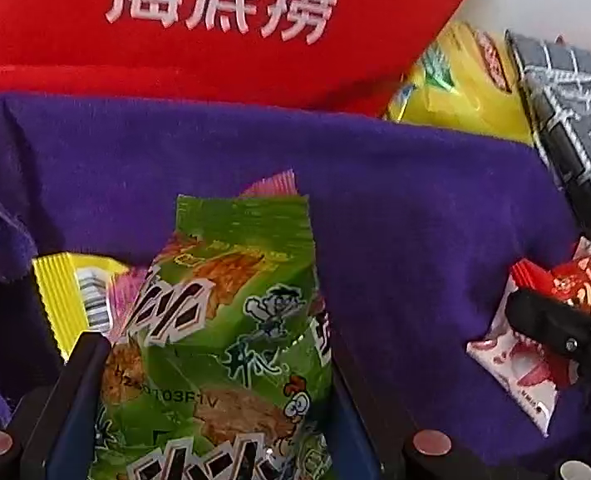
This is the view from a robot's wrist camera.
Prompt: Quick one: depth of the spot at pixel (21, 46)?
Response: 18.0 centimeters or so.

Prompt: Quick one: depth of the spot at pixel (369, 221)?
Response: 27.2 centimeters or so.

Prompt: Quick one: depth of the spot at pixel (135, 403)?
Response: 8.9 centimeters or so.

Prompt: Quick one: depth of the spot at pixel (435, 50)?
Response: 30.8 centimeters or so.

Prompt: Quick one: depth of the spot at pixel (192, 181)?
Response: 23.9 centimeters or so.

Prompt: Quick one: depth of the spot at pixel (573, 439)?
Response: 23.9 centimeters or so.

